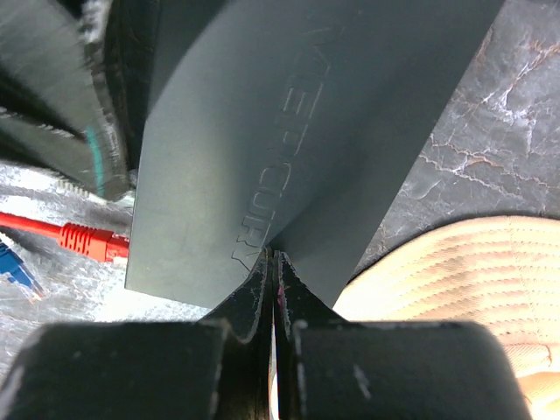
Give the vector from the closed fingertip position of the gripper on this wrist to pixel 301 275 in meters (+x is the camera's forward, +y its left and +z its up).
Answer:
(0.008, -0.012, -0.009)

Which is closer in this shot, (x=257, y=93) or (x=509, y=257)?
(x=257, y=93)

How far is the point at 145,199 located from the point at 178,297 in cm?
5.4

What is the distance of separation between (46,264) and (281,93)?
16.3 centimetres

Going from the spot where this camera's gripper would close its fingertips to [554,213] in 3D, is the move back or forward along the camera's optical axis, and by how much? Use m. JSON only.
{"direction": "forward", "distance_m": 0.020}

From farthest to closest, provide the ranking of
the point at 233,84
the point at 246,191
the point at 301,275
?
1. the point at 301,275
2. the point at 246,191
3. the point at 233,84

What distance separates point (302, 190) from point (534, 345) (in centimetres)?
12.1

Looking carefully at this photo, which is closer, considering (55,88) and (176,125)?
(55,88)

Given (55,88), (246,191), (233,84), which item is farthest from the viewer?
(246,191)

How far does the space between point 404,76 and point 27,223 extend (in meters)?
0.18

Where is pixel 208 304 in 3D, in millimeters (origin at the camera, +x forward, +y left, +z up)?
(167, 34, -46)

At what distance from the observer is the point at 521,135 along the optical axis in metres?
0.15

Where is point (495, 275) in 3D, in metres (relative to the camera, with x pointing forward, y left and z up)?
(0.156, -0.100, -0.030)

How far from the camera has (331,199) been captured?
0.449 feet

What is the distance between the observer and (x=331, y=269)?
15.5 centimetres

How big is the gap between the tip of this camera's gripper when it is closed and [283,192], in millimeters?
31

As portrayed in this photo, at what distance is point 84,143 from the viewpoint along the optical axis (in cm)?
11.3

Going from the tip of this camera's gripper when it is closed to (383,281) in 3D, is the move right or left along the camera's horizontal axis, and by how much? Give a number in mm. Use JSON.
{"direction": "right", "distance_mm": 54}

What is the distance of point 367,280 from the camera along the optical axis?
0.17m

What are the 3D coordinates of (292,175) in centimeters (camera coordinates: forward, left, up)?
(13.2, -0.5, 1.4)

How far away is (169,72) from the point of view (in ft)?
0.37

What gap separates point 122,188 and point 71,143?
0.03 meters

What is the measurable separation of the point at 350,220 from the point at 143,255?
0.09 meters

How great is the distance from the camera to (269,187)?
134 millimetres

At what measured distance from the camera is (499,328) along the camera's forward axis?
14.7 cm

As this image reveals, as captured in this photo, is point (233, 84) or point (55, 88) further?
point (233, 84)

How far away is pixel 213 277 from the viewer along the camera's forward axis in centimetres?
15.8
